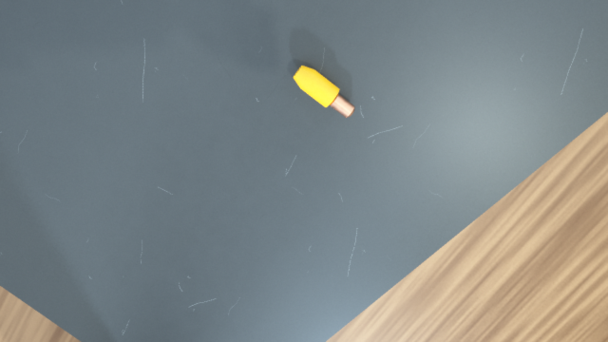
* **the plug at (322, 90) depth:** 28.3 cm
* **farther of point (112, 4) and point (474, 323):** point (474, 323)
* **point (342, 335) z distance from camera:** 36.0 cm
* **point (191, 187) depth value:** 32.1 cm
